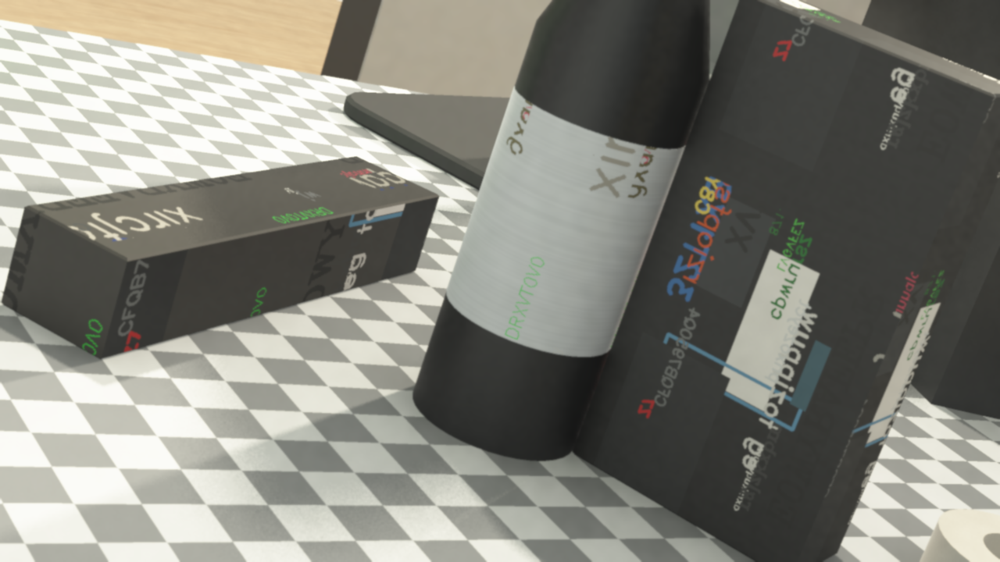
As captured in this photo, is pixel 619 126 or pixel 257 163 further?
pixel 257 163

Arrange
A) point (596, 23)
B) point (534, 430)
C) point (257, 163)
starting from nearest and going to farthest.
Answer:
point (596, 23) → point (534, 430) → point (257, 163)

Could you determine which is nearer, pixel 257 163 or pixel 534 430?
pixel 534 430

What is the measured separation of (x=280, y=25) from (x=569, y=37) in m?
4.823

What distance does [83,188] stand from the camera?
2.280ft

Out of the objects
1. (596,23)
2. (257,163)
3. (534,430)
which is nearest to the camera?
(596,23)

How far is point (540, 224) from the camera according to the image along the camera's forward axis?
0.556 metres

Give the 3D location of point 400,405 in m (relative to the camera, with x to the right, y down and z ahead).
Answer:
(-0.034, 0.043, 0.593)

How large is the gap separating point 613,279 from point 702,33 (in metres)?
0.085

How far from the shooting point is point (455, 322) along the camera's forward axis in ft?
1.901

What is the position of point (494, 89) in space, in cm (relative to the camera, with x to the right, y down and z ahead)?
(-0.6, -21.3, 191.9)

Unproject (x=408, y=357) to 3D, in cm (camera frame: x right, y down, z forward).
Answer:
(-3.4, 2.8, 63.7)

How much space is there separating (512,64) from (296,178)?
1.250 m

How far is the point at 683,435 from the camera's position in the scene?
0.576m

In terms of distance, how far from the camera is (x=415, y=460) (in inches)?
21.87

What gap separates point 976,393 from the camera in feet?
2.595

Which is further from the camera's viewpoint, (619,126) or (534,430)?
(534,430)

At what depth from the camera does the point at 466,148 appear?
91.2 centimetres

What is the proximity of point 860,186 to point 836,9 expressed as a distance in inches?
50.24

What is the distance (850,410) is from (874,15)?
0.426 m

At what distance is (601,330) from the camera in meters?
0.576

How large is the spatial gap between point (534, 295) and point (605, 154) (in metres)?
0.052

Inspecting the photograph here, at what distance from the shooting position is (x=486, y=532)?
523mm
